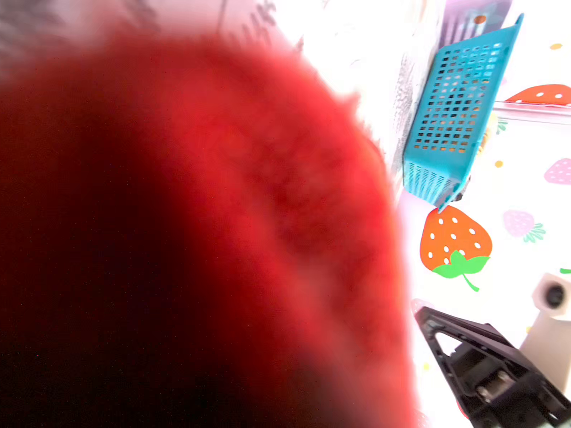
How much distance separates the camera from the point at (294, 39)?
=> 9.0 cm.
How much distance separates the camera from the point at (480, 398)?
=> 18.7 cm.
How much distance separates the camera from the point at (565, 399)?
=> 16.8 cm.
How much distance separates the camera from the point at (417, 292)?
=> 65.8 cm.
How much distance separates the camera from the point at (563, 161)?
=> 53.7 cm.
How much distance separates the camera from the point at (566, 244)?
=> 52.6 cm.
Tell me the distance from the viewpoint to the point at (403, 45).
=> 22.2 cm.
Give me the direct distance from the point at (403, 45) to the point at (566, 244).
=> 64.2 cm.
